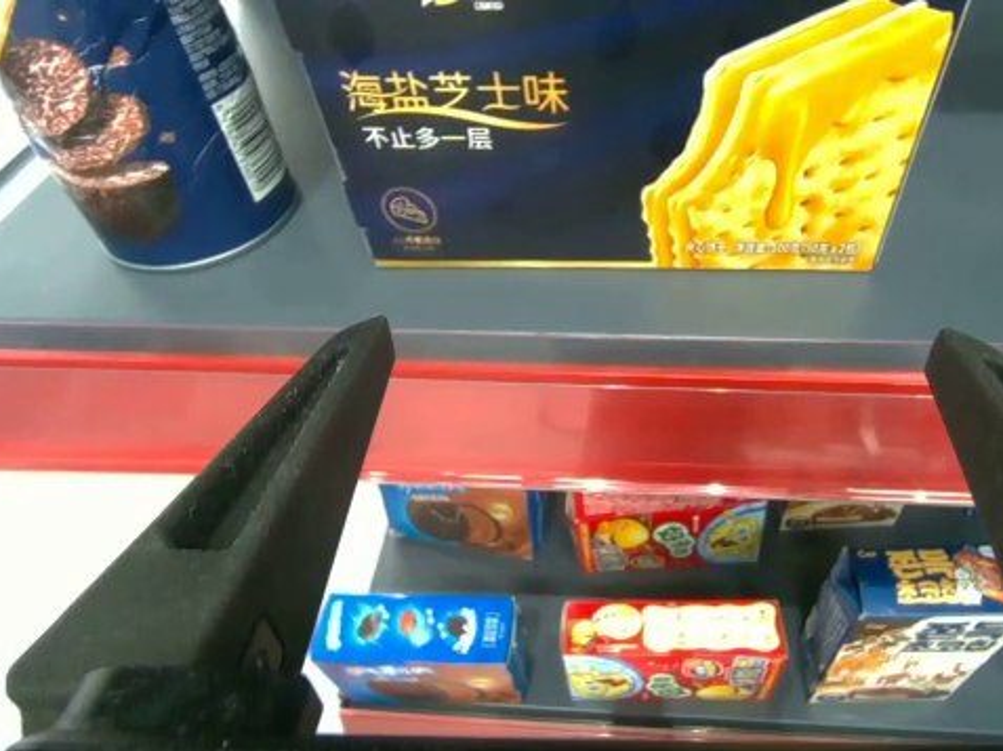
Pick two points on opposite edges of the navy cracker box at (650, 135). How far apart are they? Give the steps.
True size ≈ 15.5 cm
Endpoints: (331, 135), (917, 135)
Size in the image = 917 - 331 = 586 px
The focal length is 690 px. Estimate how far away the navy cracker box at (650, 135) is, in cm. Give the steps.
Distance = focal length * true size / size in the image = 690 * 15.5 / 586 = 18.3 cm
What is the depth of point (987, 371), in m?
0.109
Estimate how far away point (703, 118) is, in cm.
17.6
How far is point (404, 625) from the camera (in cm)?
46.5
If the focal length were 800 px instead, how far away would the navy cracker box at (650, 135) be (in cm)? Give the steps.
Distance = focal length * true size / size in the image = 800 * 15.5 / 586 = 21.2 cm
